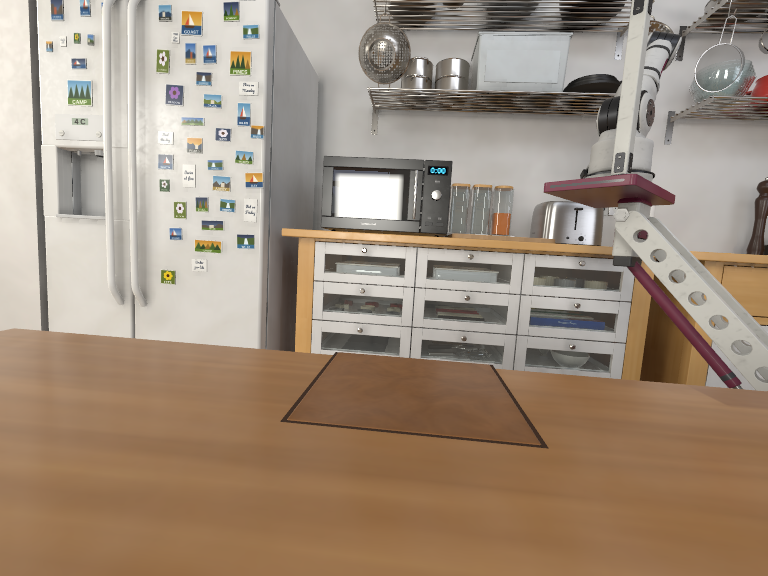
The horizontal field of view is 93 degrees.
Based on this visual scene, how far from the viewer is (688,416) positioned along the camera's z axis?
19.4cm

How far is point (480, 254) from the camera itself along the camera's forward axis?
1.475 meters

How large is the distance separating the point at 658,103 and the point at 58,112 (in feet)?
9.201

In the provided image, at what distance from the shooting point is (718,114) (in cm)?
191.5

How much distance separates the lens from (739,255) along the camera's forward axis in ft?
4.468

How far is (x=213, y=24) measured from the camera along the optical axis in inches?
54.40

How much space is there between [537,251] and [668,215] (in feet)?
3.600

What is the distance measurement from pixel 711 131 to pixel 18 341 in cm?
272.5

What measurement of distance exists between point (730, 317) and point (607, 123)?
0.563 m

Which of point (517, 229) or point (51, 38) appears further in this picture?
point (517, 229)

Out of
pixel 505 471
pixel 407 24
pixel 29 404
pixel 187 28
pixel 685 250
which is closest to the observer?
pixel 505 471

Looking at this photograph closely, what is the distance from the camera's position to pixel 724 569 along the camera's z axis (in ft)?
0.316

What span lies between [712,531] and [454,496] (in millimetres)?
77

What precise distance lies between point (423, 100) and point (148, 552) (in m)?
2.112

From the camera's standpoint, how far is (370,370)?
9.26 inches

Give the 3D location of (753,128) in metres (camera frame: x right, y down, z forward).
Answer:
(1.922, -0.830, 1.907)

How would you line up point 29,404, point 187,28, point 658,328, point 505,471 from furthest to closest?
point 658,328, point 187,28, point 29,404, point 505,471

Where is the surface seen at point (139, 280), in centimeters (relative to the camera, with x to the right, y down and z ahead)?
(-100.7, -3.1, 151.0)

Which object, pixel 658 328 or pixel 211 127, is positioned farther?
pixel 658 328

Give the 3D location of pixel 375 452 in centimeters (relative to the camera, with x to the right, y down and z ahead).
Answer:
(-0.3, 6.4, 14.2)

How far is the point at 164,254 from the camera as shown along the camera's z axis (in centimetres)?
149.0

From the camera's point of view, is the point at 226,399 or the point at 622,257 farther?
the point at 622,257

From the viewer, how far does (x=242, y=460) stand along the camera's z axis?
0.432 ft
